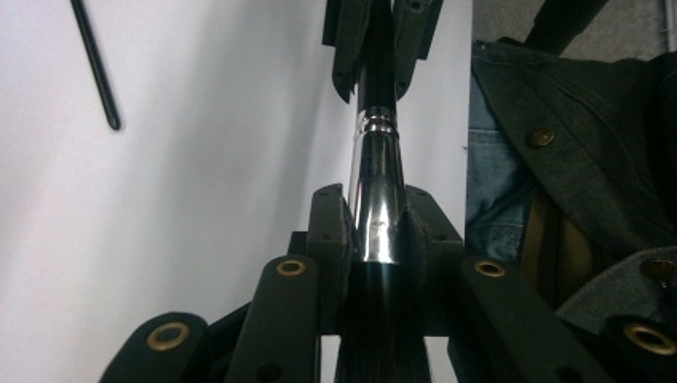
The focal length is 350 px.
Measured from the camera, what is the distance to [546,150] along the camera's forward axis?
267mm

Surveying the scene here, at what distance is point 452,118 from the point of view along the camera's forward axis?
7.60 inches

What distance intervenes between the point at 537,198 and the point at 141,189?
0.908ft

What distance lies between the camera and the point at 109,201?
17.5 centimetres

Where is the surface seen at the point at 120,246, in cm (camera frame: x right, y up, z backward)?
(-10.9, -2.7, -17.1)

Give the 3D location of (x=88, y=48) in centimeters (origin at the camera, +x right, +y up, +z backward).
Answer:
(-13.6, 7.8, -18.6)

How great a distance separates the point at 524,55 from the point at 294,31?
0.684 feet

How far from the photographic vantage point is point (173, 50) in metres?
0.193

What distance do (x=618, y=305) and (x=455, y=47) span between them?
0.610 feet

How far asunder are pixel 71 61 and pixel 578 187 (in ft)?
1.097

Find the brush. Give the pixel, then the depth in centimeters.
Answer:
[376, 198], 8.6 centimeters

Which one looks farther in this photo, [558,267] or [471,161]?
[471,161]

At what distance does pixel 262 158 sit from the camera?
0.184 m

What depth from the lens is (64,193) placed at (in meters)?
0.175

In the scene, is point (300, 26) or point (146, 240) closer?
point (146, 240)

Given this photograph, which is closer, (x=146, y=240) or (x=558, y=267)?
(x=146, y=240)

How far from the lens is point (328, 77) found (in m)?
0.194

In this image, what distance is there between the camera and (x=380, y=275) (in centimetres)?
7.8
